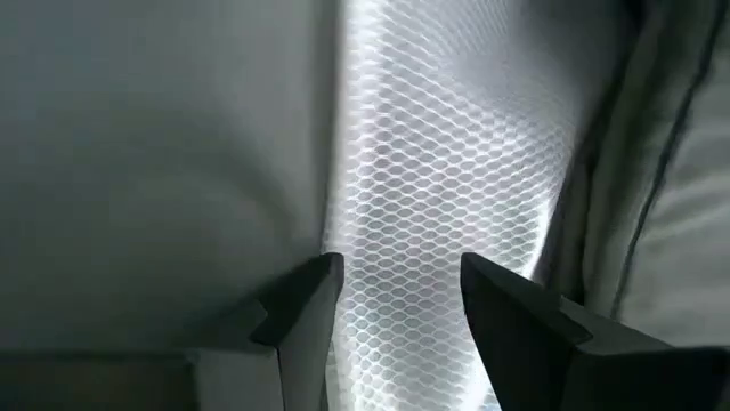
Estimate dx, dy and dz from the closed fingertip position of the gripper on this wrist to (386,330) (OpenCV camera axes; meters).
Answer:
(-0.004, 0.023, 0.014)

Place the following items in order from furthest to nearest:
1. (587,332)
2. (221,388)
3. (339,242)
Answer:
(339,242)
(587,332)
(221,388)

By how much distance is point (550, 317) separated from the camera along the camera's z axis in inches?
2.60

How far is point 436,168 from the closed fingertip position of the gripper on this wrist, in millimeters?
33

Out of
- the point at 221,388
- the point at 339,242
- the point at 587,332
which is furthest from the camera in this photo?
the point at 339,242

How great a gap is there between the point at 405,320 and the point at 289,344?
69 millimetres

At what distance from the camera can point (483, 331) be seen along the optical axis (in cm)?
9.0

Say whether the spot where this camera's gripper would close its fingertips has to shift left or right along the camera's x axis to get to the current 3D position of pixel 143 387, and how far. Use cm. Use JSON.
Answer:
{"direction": "left", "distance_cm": 3.2}

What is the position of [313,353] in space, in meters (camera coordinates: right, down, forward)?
(-0.011, 0.031, 0.078)

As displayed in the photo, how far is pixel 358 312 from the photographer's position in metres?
0.120

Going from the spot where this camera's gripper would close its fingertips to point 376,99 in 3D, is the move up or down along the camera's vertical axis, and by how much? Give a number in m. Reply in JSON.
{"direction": "up", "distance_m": 0.050}

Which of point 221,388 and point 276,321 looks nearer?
point 221,388

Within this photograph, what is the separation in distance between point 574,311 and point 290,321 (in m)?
0.052

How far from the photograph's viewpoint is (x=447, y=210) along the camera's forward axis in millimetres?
120

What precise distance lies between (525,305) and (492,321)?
15 millimetres

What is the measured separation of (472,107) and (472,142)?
0.011m

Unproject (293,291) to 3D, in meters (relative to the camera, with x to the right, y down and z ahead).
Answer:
(-0.015, 0.018, 0.078)

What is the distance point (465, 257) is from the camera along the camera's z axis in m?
0.102

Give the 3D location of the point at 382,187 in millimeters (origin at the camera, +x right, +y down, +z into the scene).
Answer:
(5, -6, 113)

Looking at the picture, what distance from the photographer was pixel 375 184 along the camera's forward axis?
11.3cm

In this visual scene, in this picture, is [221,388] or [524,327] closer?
[221,388]

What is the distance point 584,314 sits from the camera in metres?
0.068

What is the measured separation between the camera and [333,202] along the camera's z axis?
11.3 centimetres

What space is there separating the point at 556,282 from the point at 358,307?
8.4 cm

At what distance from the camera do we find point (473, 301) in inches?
3.72

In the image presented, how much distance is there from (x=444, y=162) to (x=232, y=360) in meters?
0.090

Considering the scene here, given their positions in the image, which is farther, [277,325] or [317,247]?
[317,247]
